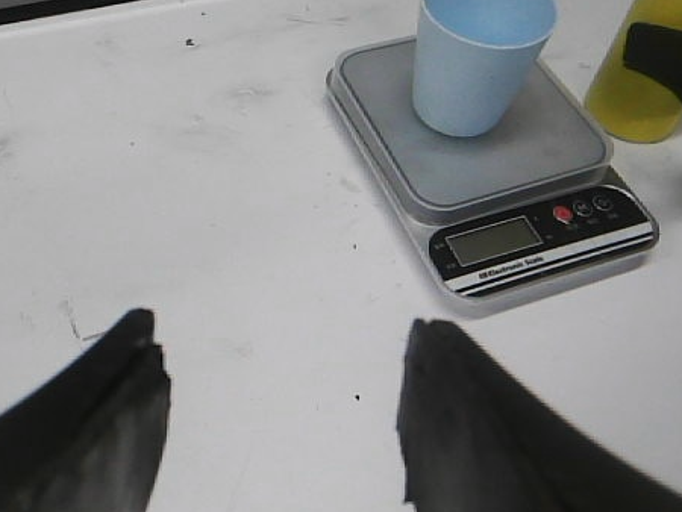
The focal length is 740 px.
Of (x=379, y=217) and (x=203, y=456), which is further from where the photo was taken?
(x=379, y=217)

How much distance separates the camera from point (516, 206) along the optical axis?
17.89 inches

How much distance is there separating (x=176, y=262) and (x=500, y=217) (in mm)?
194

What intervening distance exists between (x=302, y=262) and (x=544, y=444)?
0.362m

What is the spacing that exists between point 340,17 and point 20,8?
0.245m

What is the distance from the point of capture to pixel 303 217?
0.461 meters

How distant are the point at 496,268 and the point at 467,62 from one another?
0.383 ft

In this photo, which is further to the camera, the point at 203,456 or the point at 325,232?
the point at 325,232

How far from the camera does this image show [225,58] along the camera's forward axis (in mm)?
538

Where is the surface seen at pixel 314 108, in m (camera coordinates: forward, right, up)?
(0.518, -0.019, 0.104)

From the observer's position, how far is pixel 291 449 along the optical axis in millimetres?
379

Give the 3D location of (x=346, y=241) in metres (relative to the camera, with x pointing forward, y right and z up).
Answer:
(0.454, 0.003, 0.009)

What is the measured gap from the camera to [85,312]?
408mm

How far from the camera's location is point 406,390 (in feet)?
0.410

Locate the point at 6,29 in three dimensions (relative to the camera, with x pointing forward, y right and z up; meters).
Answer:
(0.531, -0.248, 0.168)

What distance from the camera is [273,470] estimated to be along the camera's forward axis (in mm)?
372

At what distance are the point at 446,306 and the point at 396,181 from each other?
0.260 feet

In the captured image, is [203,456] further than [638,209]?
No

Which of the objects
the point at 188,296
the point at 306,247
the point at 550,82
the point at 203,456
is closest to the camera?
the point at 203,456

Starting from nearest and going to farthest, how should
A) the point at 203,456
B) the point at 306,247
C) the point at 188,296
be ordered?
the point at 203,456 → the point at 188,296 → the point at 306,247

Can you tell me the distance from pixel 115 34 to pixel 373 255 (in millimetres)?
267

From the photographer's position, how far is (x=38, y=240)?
431mm

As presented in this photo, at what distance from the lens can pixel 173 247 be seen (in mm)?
439
